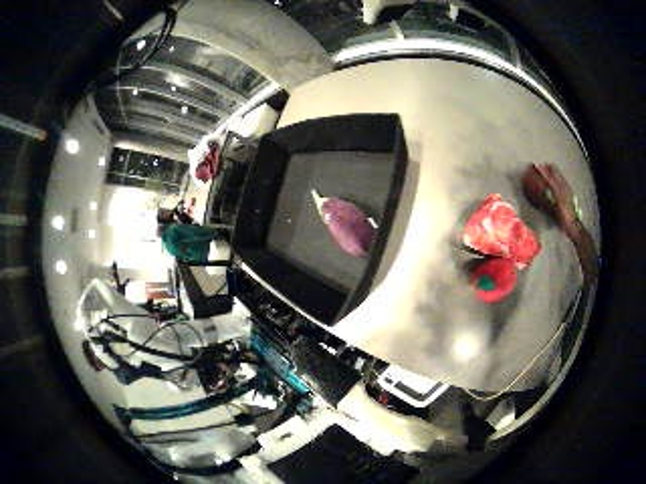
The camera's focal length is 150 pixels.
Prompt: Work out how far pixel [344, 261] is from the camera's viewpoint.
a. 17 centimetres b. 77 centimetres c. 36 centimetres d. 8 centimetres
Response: c.

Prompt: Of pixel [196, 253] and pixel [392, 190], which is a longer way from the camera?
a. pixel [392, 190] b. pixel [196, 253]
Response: b.

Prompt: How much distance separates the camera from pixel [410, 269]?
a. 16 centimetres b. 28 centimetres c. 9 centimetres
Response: b.

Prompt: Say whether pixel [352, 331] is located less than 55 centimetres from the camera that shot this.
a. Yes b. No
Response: a.

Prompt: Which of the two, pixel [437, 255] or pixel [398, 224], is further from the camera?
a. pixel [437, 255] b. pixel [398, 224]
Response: b.

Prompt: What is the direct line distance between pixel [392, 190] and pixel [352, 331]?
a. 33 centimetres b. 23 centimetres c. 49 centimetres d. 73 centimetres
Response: a.

